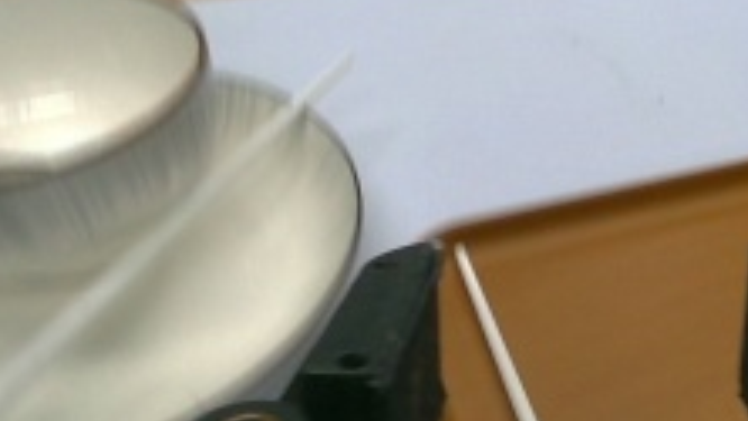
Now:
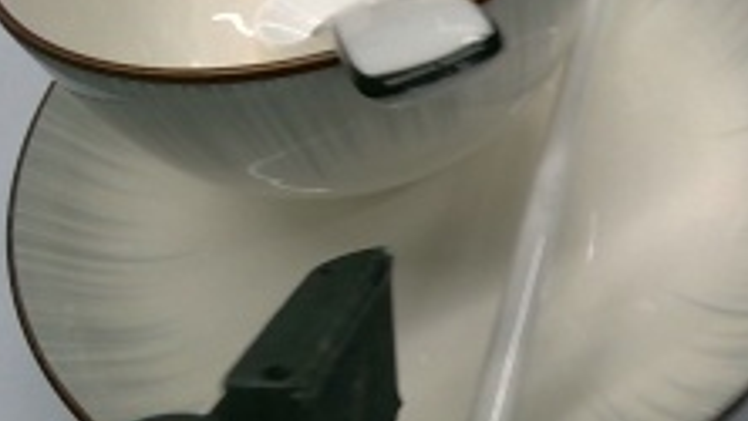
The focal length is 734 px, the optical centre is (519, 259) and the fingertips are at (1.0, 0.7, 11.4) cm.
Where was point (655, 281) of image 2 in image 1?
[183, 381]
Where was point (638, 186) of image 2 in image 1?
[213, 317]
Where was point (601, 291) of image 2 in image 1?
[135, 385]
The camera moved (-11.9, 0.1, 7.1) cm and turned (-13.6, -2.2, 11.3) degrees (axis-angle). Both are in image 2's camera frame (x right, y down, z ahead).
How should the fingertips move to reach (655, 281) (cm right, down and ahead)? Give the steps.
Match in image 1: (183, 381)
Lens distortion: small
Corrected for the turn = (183, 381) rotated by (13.6, 2.2, -11.3) degrees = (235, 265)
Disparity in x = 235 - 655 = -420 px
Pixels from centre = 235 - 519 = -284 px
Depth = (focal length × move right - pixels from centre × move ahead) / disparity = (734 × (-11.9) - (-284) × 7.1) / (-420) = (-8734.6 - (-2016.4)) / (-420) = -6718.2 / (-420) = 16.0 cm
Right of the camera = (x - centre x) × depth / focal length = (655 - 519) × 16.0 / 734 = 3.0 cm
Down from the camera = (y - centre y) × depth / focal length = (281 - 259) × 16.0 / 734 = 0.5 cm
Offset = (right, down, depth) - fingertips = (3.0, 0.5, 16.0) - (1.0, 0.7, 11.4) = (2.0, -0.2, 4.6) cm
If I closed now, would that point be between the fingertips? no
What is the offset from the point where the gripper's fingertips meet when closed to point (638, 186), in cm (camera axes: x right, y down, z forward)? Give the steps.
Match in image 1: (213, 317)
Lens distortion: small
Corrected for the turn = (213, 317) rotated by (13.6, 2.2, -11.3) degrees = (245, 199)
Disparity in x = 245 - 638 = -393 px
Pixels from centre = 245 - 519 = -274 px
Depth = (focal length × move right - pixels from centre × move ahead) / disparity = (734 × (-11.9) - (-274) × 7.1) / (-393) = (-8734.6 - (-1945.4)) / (-393) = -6789.2 / (-393) = 17.3 cm
Right of the camera = (x - centre x) × depth / focal length = (638 - 519) × 17.3 / 734 = 2.8 cm
Down from the camera = (y - centre y) × depth / focal length = (186 - 259) × 17.3 / 734 = -1.7 cm
Offset = (right, down, depth) - fingertips = (2.8, -1.7, 17.3) - (1.0, 0.7, 11.4) = (1.8, -2.4, 5.9) cm
If I closed now, would that point be between the fingertips? no
